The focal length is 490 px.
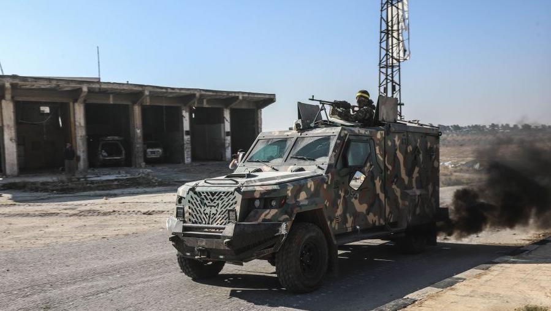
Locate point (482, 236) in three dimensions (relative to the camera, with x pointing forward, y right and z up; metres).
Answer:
(11.09, 4.65, -1.82)

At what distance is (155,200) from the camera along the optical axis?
17.1 meters

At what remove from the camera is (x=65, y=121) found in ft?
93.7

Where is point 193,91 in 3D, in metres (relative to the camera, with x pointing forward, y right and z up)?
(28.34, -4.68, 3.69)

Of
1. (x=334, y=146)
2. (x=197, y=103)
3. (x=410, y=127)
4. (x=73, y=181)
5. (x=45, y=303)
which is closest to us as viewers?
(x=45, y=303)

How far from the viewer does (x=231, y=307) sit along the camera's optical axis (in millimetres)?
5555

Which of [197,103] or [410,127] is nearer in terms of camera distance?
[410,127]

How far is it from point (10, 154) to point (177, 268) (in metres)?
18.3

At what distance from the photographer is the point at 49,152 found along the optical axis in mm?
31641

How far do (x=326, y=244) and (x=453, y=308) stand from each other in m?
1.71

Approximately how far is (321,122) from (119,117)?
2727 centimetres

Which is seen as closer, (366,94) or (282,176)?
(282,176)

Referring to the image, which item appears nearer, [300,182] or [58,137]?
[300,182]

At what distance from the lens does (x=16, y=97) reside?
2278 centimetres

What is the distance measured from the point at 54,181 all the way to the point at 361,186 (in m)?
17.7

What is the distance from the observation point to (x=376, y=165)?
7.73 m

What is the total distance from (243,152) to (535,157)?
25.1 ft

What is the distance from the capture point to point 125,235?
1084 centimetres

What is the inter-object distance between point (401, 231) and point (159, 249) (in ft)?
14.2

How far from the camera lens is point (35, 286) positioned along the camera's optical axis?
21.2 ft

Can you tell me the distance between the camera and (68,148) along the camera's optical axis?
914 inches

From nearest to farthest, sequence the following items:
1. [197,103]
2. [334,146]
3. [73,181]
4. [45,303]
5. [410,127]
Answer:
[45,303] → [334,146] → [410,127] → [73,181] → [197,103]

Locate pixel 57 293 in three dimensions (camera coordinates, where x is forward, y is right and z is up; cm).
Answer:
(616, -272, -172)
